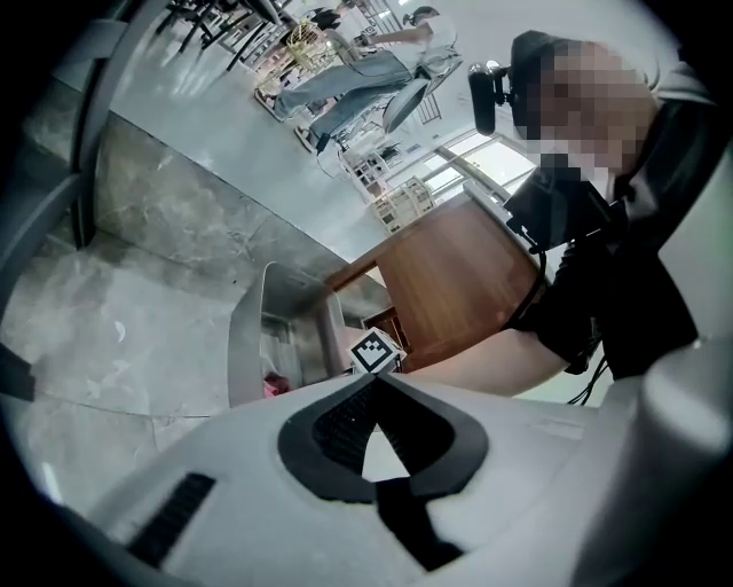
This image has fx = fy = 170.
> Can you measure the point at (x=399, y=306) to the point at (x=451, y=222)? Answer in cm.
27.8
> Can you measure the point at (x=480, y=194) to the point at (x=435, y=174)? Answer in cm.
496.4
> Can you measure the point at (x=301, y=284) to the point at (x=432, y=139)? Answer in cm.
634.0
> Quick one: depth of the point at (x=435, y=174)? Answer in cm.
415.8
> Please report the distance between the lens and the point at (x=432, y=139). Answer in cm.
424.8
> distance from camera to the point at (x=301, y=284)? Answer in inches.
19.4
